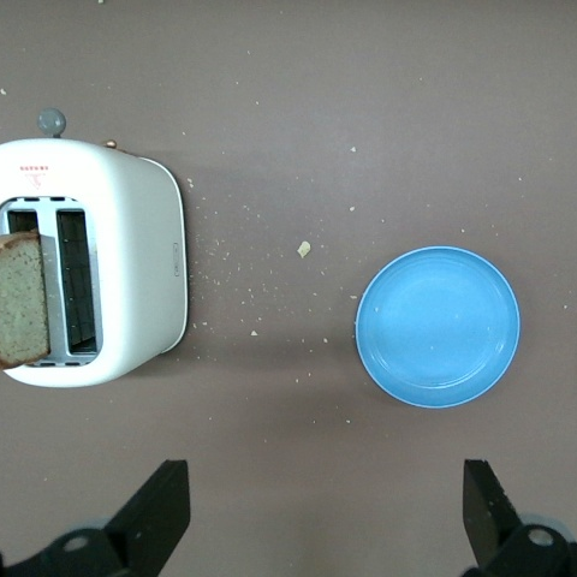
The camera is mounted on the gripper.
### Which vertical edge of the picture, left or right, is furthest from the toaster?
right

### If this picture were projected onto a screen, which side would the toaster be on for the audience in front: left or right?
left

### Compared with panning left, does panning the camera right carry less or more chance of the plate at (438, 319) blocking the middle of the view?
more

